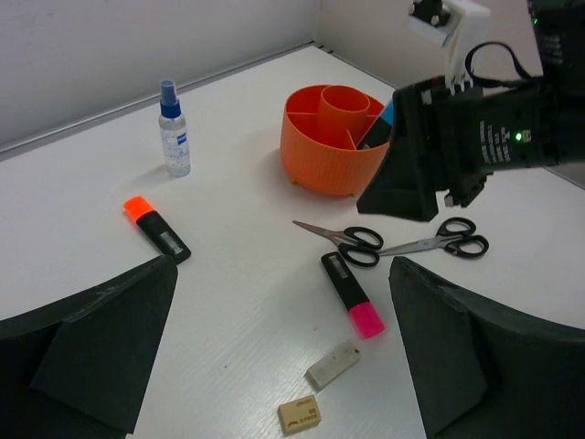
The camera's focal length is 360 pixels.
What distance is the grey eraser at (345, 354) from the camera at, in mm? Roughly is fine.
344 millimeters
What distance is the pink cap at (364, 315) from the camera at, in mm? Roughly is fine.
369 millimeters
What distance is the orange cap at (137, 206) from the camera at, in mm? Roughly is fine.
417 millimeters
What distance is the bottle at (171, 121) from the camera at, in mm? Roughly is fine.
416 millimeters
What distance is the beige eraser at (299, 415) from the camera at, in mm? Roughly is fine.
303 millimeters
Which side would I find the orange cap at (137, 206) on relative to my fingers, left or right?
left
Lateral shift needed to align the end effector with the grey eraser at (345, 354), in mm? Roughly is fine.
55 millimeters to the right
How big is the sideways gap from the hand to the bottle at (171, 121), and which way, in mm? Roughly is fine.
139 millimeters to the left
